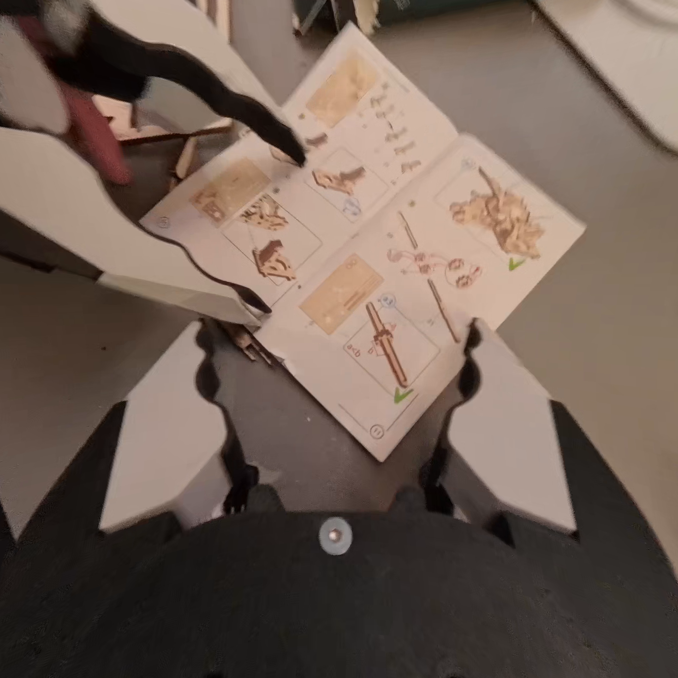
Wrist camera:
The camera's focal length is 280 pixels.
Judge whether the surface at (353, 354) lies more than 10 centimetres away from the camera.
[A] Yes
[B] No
A
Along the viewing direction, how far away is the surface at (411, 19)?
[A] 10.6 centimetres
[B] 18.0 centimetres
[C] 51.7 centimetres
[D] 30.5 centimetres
B
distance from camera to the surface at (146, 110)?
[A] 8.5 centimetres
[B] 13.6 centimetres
B
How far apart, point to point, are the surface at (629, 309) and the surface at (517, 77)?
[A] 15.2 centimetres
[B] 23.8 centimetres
A
